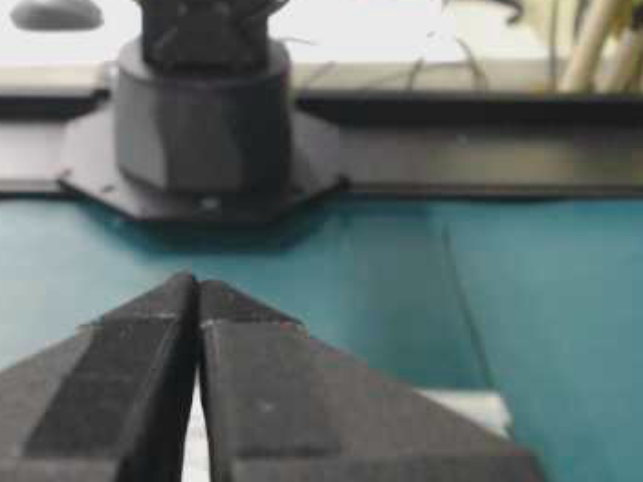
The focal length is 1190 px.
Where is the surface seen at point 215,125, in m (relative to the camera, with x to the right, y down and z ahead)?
(-0.066, -0.071, 0.735)

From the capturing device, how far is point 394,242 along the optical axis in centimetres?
75.7

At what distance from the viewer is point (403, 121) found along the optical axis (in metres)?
0.920

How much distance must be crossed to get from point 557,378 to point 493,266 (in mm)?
115

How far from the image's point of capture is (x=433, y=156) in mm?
868

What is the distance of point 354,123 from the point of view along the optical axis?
3.001ft

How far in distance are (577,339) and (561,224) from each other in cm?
13.2

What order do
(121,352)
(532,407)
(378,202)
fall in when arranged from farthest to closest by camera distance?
1. (378,202)
2. (532,407)
3. (121,352)

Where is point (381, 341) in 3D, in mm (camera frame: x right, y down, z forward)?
(33, 56, 660)

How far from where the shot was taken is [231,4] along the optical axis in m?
0.711

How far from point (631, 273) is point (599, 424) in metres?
0.156

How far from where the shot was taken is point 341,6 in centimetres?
126.5

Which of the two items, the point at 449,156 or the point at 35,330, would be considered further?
the point at 449,156

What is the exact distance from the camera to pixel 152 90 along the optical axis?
0.737m

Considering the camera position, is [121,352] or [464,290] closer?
[121,352]

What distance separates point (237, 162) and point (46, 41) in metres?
0.464

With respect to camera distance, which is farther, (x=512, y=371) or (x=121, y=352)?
(x=512, y=371)

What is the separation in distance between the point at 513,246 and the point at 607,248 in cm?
5.8

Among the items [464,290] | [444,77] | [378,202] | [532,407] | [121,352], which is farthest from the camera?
[444,77]

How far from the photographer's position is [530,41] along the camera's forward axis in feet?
3.981

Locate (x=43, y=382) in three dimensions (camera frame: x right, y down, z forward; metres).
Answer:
(-0.025, 0.012, 0.104)

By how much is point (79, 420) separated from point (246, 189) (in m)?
0.666

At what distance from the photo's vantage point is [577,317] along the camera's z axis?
69.1cm
